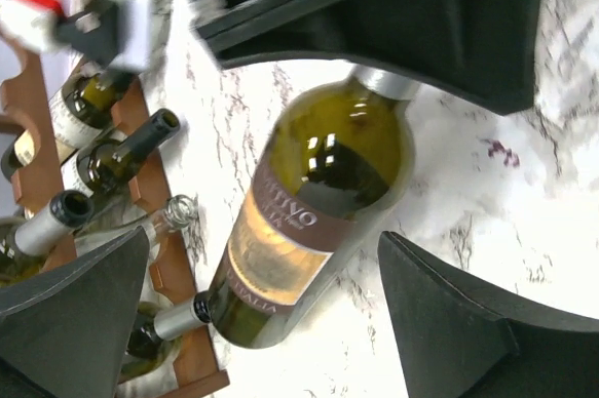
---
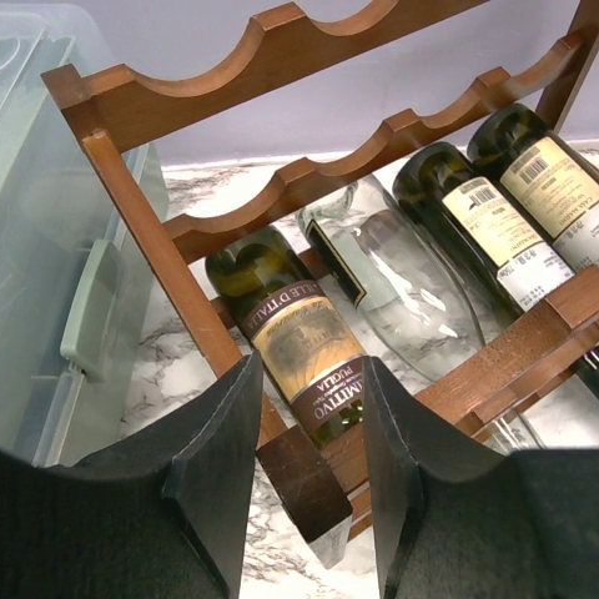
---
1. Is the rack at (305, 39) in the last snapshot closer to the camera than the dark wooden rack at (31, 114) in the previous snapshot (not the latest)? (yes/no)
yes
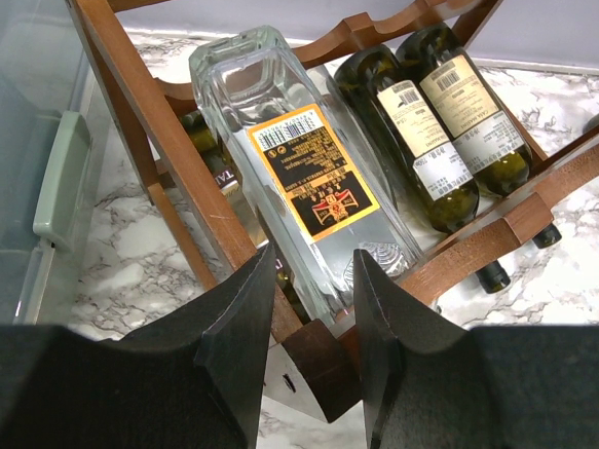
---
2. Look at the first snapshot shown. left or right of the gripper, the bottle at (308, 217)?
right
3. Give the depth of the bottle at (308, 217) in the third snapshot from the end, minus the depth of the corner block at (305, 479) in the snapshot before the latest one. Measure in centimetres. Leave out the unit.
7
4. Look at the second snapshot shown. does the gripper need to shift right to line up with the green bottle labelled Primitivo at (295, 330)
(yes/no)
no
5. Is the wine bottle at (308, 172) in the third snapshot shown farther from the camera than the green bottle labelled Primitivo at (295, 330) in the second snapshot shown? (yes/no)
no
